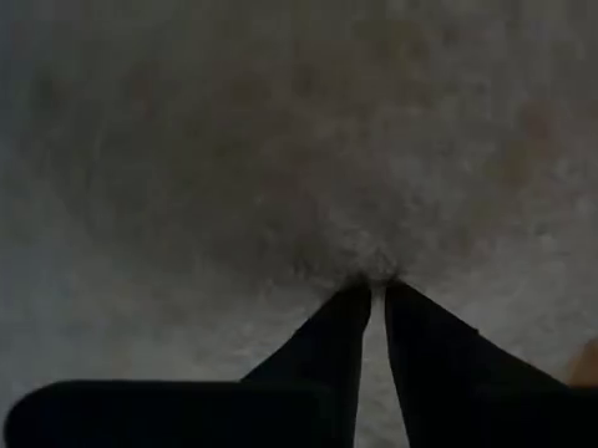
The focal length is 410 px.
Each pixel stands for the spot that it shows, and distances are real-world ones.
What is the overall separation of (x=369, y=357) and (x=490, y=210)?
0.05m

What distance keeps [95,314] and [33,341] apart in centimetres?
1.8

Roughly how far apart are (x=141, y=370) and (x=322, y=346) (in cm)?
7.0

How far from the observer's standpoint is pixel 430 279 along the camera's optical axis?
0.332ft

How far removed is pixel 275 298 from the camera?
0.10 meters

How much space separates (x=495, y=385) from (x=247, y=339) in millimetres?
70

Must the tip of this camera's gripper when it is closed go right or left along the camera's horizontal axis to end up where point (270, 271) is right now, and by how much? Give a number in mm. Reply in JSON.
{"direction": "left", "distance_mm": 26}

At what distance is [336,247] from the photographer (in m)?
0.10

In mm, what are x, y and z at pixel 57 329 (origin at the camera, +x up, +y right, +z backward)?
(-26, -59, -103)

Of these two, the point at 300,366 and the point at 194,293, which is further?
the point at 194,293

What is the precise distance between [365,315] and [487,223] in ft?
0.12

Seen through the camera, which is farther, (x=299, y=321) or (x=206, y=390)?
(x=299, y=321)

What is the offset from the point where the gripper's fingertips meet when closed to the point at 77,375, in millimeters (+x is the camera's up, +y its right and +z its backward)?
(-22, -79, -5)

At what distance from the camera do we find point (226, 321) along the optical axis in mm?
106

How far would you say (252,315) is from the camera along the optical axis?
0.346 ft

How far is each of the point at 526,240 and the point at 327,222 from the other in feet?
0.16

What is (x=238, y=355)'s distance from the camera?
114mm

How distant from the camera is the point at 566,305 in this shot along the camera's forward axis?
4.17 inches

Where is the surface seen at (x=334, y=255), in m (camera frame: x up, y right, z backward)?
(-0.008, 0.009, -0.096)

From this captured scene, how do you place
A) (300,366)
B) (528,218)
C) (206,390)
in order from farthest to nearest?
(528,218), (300,366), (206,390)

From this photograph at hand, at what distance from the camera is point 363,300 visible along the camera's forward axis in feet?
0.30

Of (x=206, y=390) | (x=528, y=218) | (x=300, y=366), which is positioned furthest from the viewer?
(x=528, y=218)

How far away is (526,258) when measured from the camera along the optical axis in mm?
98

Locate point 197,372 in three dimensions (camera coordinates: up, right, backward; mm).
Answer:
(-42, -28, -116)

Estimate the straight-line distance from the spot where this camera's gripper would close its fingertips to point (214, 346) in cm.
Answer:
4.5

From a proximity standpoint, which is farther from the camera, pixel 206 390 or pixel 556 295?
pixel 556 295
